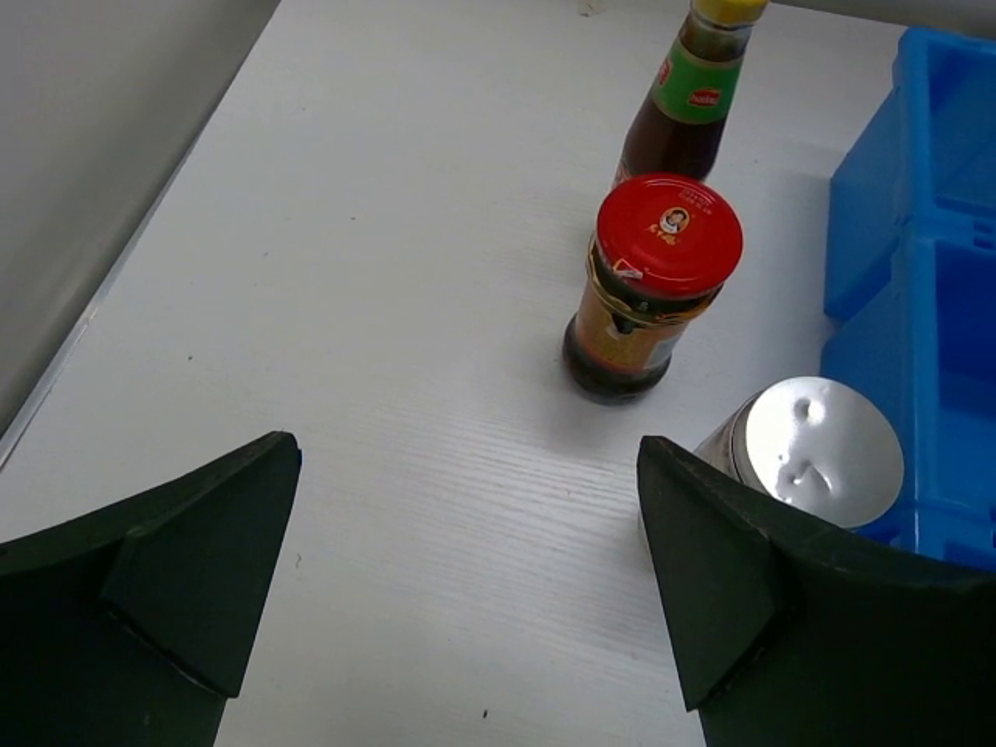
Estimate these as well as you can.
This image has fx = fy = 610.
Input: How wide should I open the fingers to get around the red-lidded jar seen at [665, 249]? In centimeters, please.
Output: 5.7 cm.
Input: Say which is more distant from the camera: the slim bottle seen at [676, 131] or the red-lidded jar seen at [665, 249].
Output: The slim bottle.
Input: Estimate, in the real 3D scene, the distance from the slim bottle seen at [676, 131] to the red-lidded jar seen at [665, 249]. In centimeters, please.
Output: 9.0 cm.
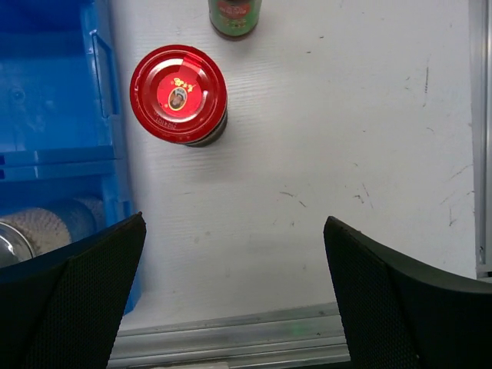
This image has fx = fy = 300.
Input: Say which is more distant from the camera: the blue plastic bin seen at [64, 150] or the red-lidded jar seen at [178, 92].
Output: The blue plastic bin.
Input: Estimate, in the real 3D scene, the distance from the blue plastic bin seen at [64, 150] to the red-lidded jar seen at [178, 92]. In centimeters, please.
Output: 11.4 cm.
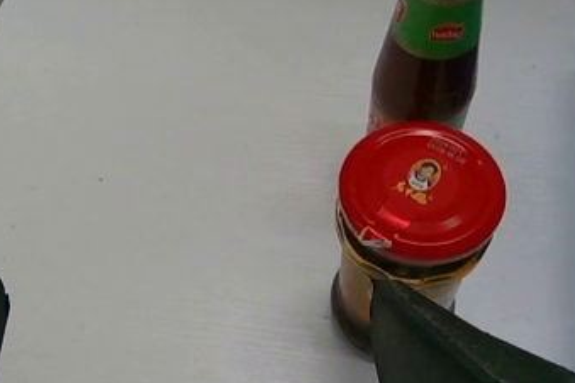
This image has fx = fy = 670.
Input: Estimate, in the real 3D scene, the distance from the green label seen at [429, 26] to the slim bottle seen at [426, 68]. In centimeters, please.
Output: 2.4 cm.
